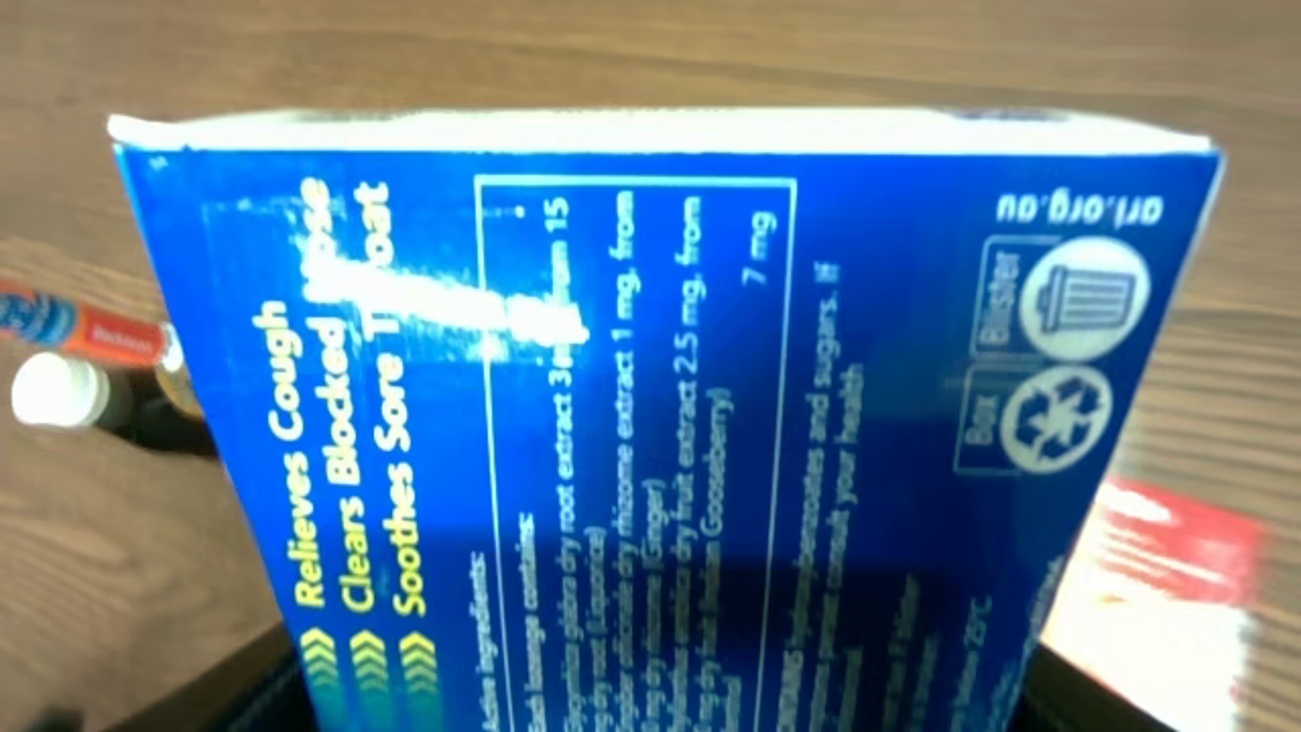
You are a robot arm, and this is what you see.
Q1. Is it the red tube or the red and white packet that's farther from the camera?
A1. The red tube.

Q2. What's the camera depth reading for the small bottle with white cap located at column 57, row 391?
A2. About 30 cm.

